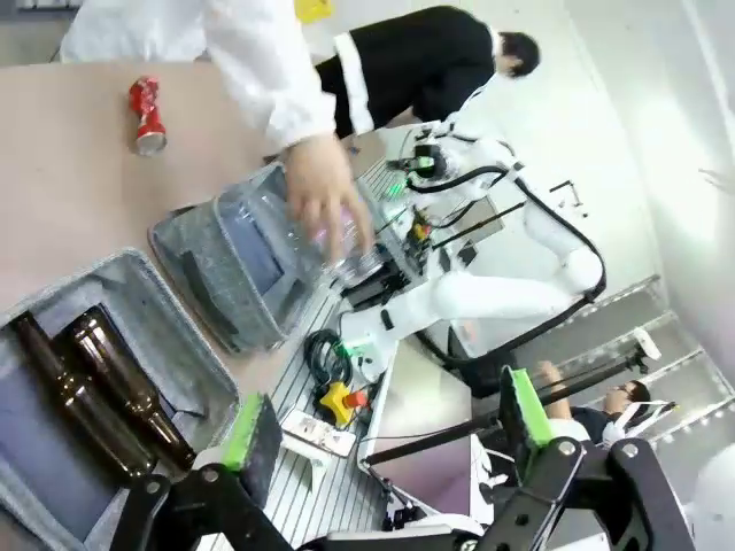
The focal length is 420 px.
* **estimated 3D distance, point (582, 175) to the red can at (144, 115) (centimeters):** 337.4
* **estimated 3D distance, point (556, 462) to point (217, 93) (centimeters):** 94.5
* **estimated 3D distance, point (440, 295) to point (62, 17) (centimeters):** 217.2
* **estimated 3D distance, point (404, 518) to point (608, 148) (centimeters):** 319.1
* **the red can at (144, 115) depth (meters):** 0.525
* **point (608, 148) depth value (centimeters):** 288.6
